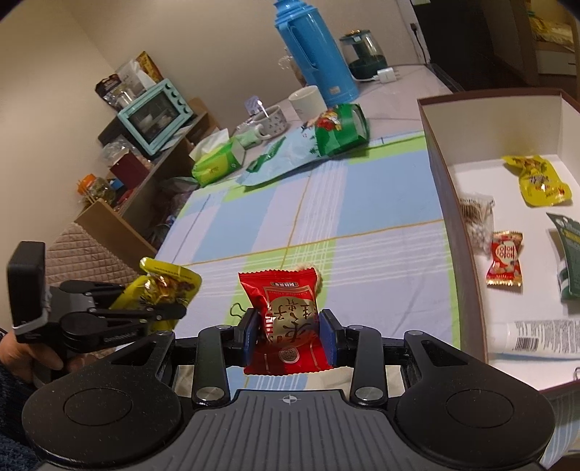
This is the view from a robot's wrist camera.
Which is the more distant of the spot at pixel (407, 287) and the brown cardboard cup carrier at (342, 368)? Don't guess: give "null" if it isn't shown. null
Can you see the red snack packet? yes
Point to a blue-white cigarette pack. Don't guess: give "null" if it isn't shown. null
